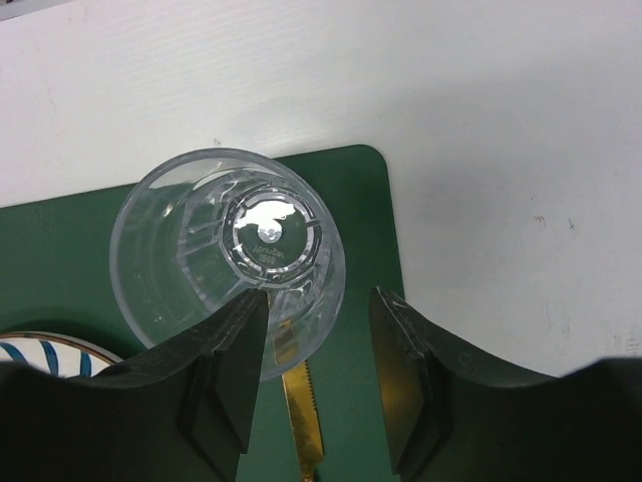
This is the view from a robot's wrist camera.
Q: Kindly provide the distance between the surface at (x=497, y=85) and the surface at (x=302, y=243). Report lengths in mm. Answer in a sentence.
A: Measured point to point, the surface at (x=497, y=85) and the surface at (x=302, y=243) are 129 mm apart.
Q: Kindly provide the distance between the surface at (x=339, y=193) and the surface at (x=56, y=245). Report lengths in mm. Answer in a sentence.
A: Measured point to point, the surface at (x=339, y=193) and the surface at (x=56, y=245) are 174 mm apart.
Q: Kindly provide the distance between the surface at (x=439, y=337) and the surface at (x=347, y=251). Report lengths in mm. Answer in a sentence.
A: Measured point to point, the surface at (x=439, y=337) and the surface at (x=347, y=251) are 130 mm apart.
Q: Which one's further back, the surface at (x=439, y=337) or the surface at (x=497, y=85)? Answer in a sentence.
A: Out of the surface at (x=439, y=337) and the surface at (x=497, y=85), the one further from the camera is the surface at (x=497, y=85).
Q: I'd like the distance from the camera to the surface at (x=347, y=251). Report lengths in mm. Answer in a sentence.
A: The range from the camera to the surface at (x=347, y=251) is 220 mm.
